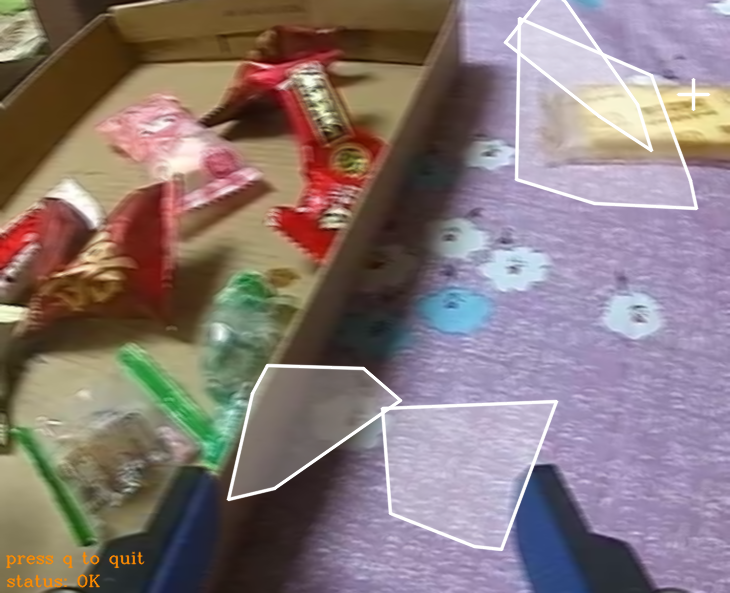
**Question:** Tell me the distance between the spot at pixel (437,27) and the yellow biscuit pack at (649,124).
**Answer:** 10.3 cm

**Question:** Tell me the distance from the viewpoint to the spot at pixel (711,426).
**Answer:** 15.3 cm

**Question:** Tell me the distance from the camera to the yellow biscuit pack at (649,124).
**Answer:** 21.8 cm

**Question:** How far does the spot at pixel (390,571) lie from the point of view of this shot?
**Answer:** 14.7 cm

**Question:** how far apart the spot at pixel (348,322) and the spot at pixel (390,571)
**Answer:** 7.9 cm

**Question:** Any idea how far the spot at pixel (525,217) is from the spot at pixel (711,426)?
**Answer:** 9.5 cm

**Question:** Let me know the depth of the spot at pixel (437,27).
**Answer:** 26.6 cm

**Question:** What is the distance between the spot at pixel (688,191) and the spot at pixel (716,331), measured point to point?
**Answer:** 6.1 cm

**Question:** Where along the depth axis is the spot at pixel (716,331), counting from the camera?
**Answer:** 17.1 cm

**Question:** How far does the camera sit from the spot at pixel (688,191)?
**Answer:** 20.7 cm

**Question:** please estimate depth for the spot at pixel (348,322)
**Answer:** 19.9 cm

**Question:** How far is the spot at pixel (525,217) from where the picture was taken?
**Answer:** 21.4 cm

